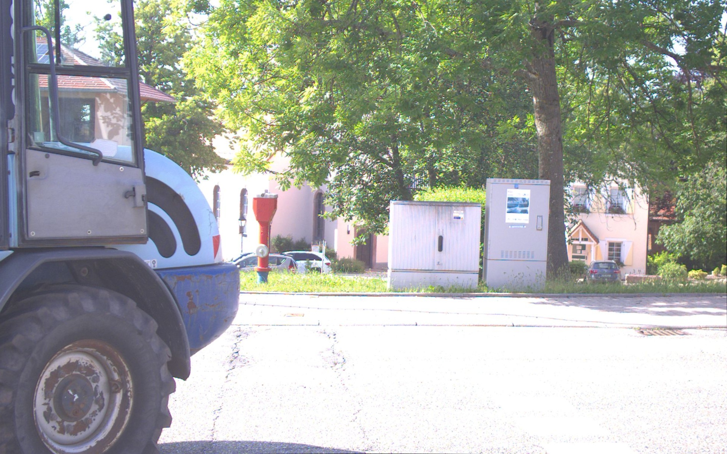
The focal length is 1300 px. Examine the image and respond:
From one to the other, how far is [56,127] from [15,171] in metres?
0.30

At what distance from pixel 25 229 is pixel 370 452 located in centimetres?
256

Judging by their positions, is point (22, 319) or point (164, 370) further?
point (164, 370)

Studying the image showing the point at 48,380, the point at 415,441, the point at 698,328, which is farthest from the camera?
the point at 698,328

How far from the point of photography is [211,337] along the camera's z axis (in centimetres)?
632

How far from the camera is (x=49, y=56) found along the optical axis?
5896 millimetres

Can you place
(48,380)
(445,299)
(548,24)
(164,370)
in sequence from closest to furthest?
1. (48,380)
2. (164,370)
3. (445,299)
4. (548,24)

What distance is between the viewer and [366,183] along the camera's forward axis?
95.9ft

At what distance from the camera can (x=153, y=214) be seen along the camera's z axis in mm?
6134

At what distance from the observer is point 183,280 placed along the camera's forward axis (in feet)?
20.4

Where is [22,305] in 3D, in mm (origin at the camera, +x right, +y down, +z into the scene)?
(-1505, 367, 5767)

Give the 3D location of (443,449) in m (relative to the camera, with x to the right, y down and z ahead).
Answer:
(0.49, 1.33, 7.61)

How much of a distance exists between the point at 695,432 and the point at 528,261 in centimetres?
802

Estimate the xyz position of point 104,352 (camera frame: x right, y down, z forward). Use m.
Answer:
(-1.18, 0.60, 5.97)

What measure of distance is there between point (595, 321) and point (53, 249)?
9027 millimetres

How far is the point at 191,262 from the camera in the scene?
6.45 metres

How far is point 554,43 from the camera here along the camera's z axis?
54.1ft

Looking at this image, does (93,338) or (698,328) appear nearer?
(93,338)

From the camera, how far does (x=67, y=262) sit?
591cm

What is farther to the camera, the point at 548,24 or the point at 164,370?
the point at 548,24

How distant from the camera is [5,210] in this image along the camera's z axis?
19.5 feet

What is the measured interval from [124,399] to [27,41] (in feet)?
5.59

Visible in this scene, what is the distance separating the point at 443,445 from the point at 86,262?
106 inches
